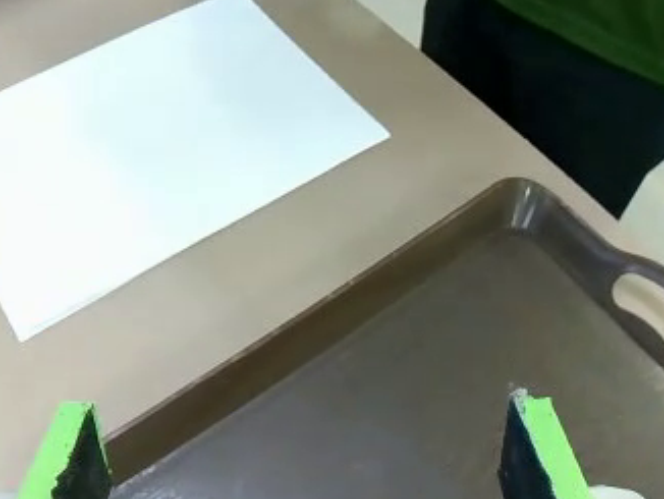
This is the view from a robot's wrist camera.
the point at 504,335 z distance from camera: 44.9 centimetres
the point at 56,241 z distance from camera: 46.9 centimetres
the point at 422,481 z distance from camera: 39.5 centimetres
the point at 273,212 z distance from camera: 49.4 centimetres
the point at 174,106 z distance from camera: 54.1 centimetres
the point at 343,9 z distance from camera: 61.9 centimetres
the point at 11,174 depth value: 49.6 centimetres
